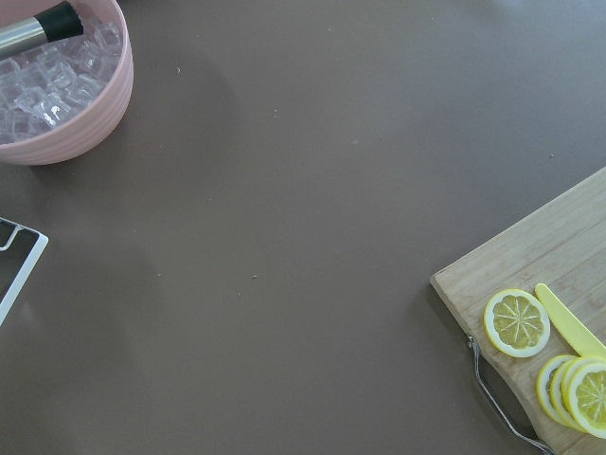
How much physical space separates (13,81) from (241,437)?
384mm

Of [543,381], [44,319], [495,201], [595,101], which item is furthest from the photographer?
[595,101]

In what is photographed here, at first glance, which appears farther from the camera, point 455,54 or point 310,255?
point 455,54

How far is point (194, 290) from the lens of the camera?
1.359 feet

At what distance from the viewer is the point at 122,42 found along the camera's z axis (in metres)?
0.413

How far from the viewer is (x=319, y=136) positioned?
471 millimetres

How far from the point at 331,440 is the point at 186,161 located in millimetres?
301

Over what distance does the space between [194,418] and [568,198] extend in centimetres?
40.7

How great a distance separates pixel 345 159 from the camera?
46.1cm

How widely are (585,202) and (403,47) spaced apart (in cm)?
25.7

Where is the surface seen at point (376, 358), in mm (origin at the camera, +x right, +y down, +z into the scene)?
(65, 115, 395)

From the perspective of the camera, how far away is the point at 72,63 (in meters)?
0.416

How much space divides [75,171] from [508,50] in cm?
50.0

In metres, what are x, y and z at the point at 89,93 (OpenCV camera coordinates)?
(-0.194, -0.124, 0.398)

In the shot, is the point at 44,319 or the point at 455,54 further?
the point at 455,54

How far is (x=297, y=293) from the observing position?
0.414 metres

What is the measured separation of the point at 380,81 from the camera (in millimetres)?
495

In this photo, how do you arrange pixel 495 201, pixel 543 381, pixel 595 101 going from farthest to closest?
pixel 595 101 > pixel 495 201 > pixel 543 381

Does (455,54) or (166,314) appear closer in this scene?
(166,314)

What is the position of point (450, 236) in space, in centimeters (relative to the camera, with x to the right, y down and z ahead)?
(14.5, 0.6, 43.4)

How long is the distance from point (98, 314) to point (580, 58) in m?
0.589

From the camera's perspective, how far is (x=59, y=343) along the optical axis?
1.303ft

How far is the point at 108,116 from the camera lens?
403 millimetres
